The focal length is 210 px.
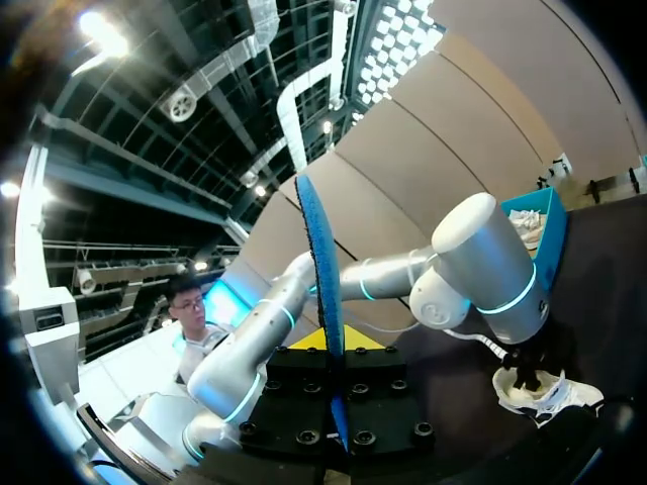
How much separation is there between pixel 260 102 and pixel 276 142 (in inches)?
62.50

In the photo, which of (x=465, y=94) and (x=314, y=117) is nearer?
(x=465, y=94)

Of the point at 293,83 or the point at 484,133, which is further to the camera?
the point at 293,83

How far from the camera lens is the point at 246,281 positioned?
1911 mm

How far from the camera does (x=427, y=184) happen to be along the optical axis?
6.011ft

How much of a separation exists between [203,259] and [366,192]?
7.523m

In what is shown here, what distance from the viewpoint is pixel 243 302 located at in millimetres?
1756

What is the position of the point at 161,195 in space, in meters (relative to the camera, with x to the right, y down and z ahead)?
(-5.470, -1.651, 4.774)

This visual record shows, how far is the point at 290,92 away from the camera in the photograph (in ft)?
16.128

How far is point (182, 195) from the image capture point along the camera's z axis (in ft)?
19.105

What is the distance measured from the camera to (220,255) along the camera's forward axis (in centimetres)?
798.5

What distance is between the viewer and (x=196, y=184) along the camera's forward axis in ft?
19.789

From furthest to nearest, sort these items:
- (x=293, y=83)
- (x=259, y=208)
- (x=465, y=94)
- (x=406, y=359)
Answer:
(x=259, y=208) → (x=293, y=83) → (x=465, y=94) → (x=406, y=359)

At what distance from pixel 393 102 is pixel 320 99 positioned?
19.471 ft

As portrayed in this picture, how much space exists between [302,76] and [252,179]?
398.5cm

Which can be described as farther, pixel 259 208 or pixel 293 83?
pixel 259 208

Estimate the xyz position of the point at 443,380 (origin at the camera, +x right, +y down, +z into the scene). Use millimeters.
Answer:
(320, 400, 497)

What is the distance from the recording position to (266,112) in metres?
5.929

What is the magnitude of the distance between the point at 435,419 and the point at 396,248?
1503 mm

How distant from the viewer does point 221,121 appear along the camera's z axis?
16.687 ft

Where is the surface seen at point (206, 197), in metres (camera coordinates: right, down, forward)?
(-4.850, -1.898, 6.674)

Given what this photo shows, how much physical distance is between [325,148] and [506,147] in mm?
6862

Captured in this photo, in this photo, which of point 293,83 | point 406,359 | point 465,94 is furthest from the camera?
point 293,83
